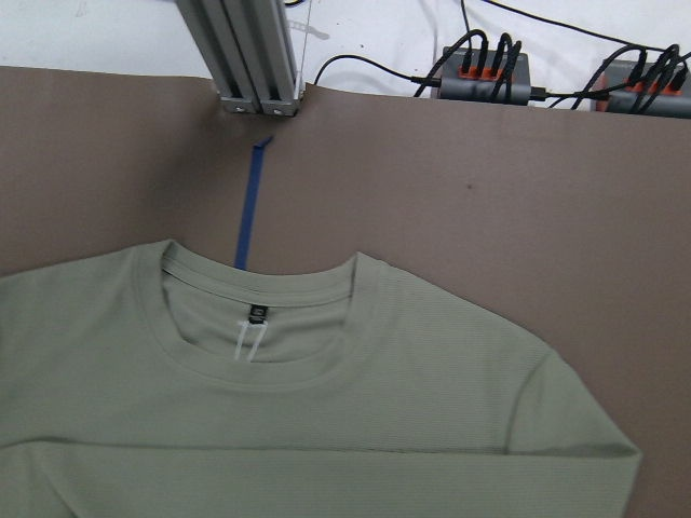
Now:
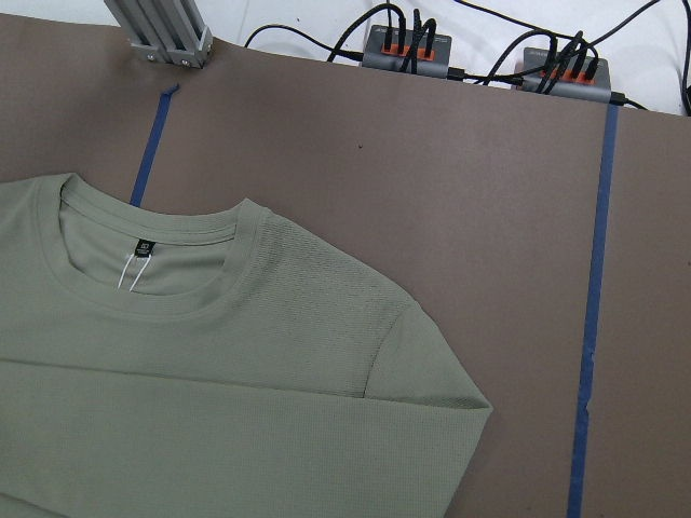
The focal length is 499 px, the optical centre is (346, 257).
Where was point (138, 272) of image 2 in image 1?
[255, 340]
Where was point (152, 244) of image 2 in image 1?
[265, 309]
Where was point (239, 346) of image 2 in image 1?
[371, 411]
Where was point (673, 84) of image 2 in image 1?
out of view
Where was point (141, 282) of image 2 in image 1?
[258, 350]
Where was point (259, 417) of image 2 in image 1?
[403, 484]
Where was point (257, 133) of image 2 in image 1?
[359, 181]
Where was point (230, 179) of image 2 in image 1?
[337, 233]
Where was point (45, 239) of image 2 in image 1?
[151, 312]
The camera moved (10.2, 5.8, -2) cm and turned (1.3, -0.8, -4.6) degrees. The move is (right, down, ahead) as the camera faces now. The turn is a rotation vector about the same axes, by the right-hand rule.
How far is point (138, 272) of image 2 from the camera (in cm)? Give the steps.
Same point in image 1: (255, 340)
Lens distortion: small
Without the rotation = (255, 340) rotated by (-1.3, 0.8, 4.6) degrees = (255, 344)
Shift in x = 255 − 138 = 117 px
Pixels from centre = 255 − 346 = -91 px
Depth = (focal length × move right − pixels from centre × move ahead) / shift = (499 × 10.2 − (-91) × (-2)) / 117 = (5089.8 − 182) / 117 = 4907.8 / 117 = 41.9 cm
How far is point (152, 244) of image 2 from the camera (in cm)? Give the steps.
Same point in image 1: (265, 309)
Lens distortion: small
Without the rotation = (265, 309) rotated by (-1.3, 0.8, 4.6) degrees = (268, 314)
Shift in x = 268 − 152 = 116 px
Pixels from centre = 268 − 346 = -78 px
Depth = (focal length × move right − pixels from centre × move ahead) / shift = (499 × 10.2 − (-78) × (-2)) / 116 = (5089.8 − 156) / 116 = 4933.8 / 116 = 42.5 cm
